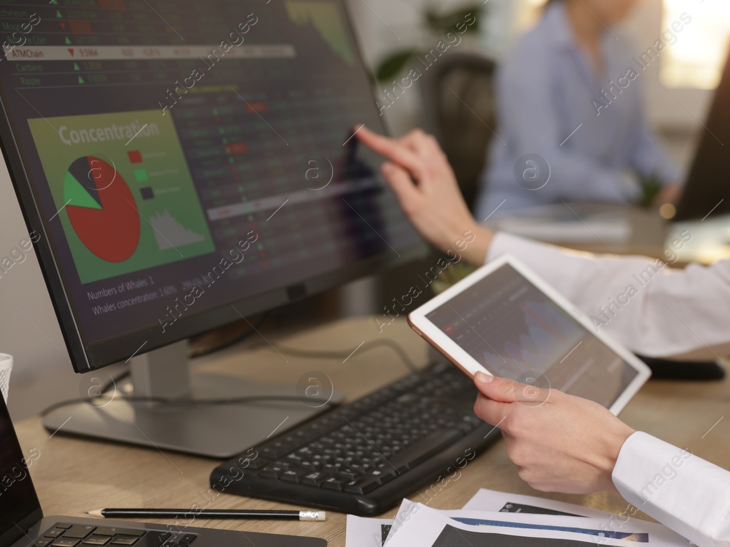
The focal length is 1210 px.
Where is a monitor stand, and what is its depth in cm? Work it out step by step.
Location: (189, 416)
Edges: (43, 419), (341, 398)
Span in the image = √((341 − 43)² + (419 − 398)²) = 299 px
Real span ≈ 25.1 cm
Distance from the camera = focal length × real span / span in the image = 1210 × 25.1 / 299 = 101.6 cm
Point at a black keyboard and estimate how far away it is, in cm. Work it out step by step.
Location: (369, 448)
Edges: (212, 487), (475, 416)
Span in the image = √((475 − 212)² + (487 − 416)²) = 272 px
Real span ≈ 20.9 cm
Distance from the camera = focal length × real span / span in the image = 1210 × 20.9 / 272 = 93.0 cm
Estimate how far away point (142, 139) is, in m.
0.94
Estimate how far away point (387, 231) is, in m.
1.18
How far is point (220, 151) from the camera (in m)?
1.00
